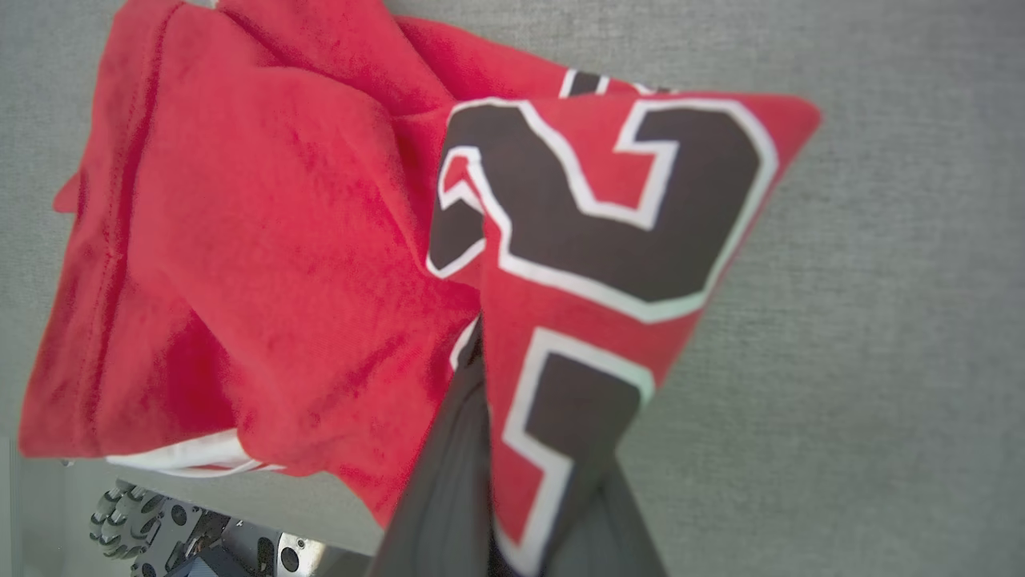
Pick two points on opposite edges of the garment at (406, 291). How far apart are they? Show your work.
True span ≈ 16.4 cm
Edge pixels: (361, 498), (464, 32)
Span in the image = √((464 − 361)² + (498 − 32)²) = 477 px
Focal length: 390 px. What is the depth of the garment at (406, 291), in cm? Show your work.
Distance = focal length × true span ÷ span in the image = 390 × 16.4 ÷ 477 = 13.4 cm
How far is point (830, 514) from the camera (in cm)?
12.2
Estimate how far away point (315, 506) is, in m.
0.17
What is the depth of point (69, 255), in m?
0.16
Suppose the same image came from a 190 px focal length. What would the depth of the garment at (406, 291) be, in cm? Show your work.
Distance = focal length × true span ÷ span in the image = 190 × 16.4 ÷ 477 = 6.5 cm
